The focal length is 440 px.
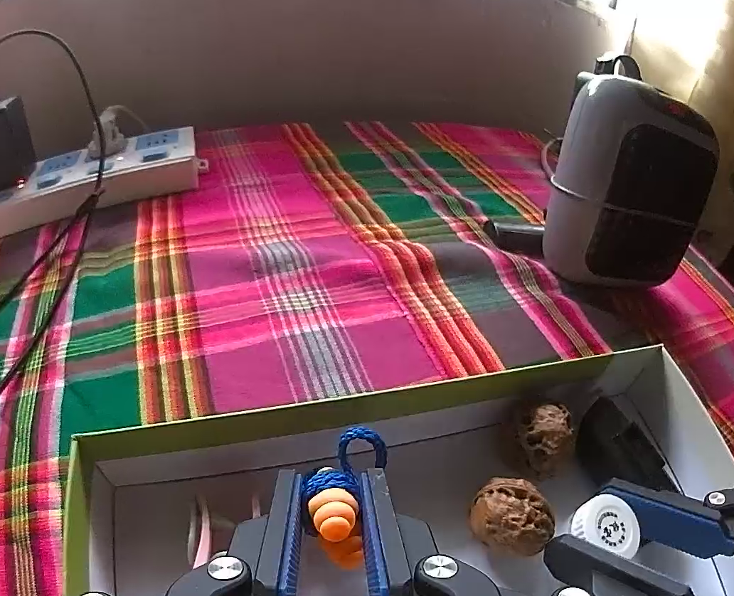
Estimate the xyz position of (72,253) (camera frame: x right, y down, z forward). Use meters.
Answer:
(-0.178, -0.034, 0.225)

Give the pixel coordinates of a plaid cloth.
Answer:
(294,272)

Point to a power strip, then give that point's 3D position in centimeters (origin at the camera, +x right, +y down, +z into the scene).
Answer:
(60, 186), at (-20.9, -8.8, 24.6)

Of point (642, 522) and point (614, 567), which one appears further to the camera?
point (642, 522)

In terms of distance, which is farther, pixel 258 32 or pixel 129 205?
pixel 258 32

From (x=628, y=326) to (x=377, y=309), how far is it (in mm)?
159

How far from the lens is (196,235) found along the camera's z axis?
24.5 centimetres

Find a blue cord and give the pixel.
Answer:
(362, 446)

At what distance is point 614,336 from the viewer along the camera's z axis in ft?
0.744

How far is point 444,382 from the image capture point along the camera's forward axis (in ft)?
0.455

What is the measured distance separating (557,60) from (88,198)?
0.597m

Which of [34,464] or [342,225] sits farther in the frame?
[342,225]

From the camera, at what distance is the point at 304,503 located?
0.108 m

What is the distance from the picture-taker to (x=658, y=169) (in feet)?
0.654

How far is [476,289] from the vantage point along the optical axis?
9.35 inches

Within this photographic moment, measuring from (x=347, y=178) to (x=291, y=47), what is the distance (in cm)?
21.9

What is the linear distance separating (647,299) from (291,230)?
24.4 cm

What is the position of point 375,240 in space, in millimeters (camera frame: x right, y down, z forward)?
(5, -34, 259)

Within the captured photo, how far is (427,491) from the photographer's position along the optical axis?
0.472 ft

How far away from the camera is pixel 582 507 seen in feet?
0.406
